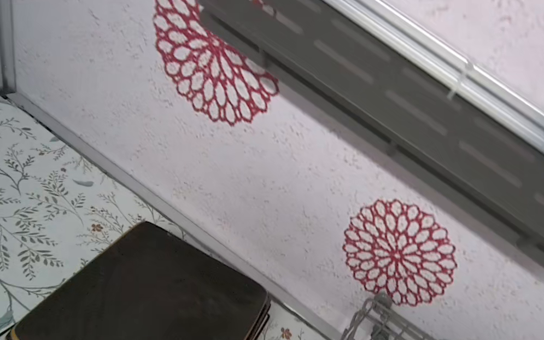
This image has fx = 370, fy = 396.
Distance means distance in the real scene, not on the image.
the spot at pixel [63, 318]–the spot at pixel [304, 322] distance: 12 in
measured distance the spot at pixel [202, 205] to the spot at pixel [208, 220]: 1 in
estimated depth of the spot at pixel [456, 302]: 19 in
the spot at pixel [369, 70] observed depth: 15 in
